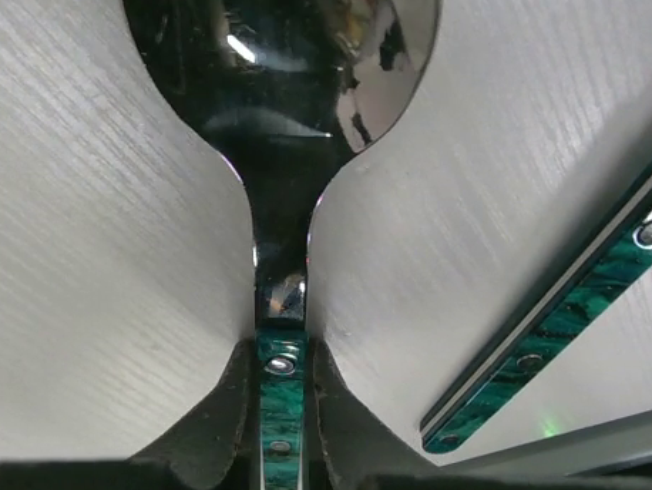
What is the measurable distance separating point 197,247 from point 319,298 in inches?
1.24

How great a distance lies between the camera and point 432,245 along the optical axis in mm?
121

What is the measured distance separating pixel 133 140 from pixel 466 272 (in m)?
0.08

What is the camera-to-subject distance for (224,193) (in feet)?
0.36

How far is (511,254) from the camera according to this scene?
12.4 cm

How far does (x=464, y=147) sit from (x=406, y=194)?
1.4cm

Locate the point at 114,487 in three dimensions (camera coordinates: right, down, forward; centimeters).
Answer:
(-1.3, 1.5, 3.2)

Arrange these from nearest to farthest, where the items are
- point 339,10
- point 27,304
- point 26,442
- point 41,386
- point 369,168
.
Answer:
point 339,10 → point 369,168 → point 27,304 → point 41,386 → point 26,442

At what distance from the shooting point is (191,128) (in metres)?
0.09

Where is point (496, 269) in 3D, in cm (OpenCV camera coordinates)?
(3.8, 0.6, 12.7)

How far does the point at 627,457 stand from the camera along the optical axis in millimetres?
200

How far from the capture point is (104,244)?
0.12 metres

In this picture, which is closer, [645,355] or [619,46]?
[619,46]

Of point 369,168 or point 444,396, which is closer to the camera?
point 369,168

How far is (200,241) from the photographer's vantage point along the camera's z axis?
0.385 ft

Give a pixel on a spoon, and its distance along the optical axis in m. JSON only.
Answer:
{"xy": [279, 56], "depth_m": 0.085}

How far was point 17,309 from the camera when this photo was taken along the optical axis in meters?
0.13
